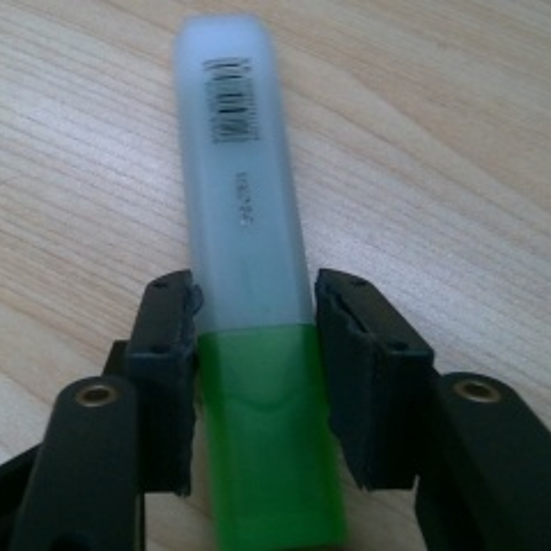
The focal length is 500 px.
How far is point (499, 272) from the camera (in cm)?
11.8
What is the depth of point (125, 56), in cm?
13.7
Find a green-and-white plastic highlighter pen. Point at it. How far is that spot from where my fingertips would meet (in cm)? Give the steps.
Where the fingertips would meet: at (252, 304), depth ≈ 11.2 cm
Green-and-white plastic highlighter pen: at (276, 499), depth ≈ 7.9 cm
Ahead = object depth - fingertip depth = 7.9 - 11.2 = -3.3 cm
Right of the fingertips ≈ 0.1 cm
Down from the fingertips ≈ 2.9 cm
Straight-line distance = √(ahead² + right² + down²) = √((-3.3)² + 0.1² + 2.9²) = 4.4 cm
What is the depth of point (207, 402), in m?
0.084
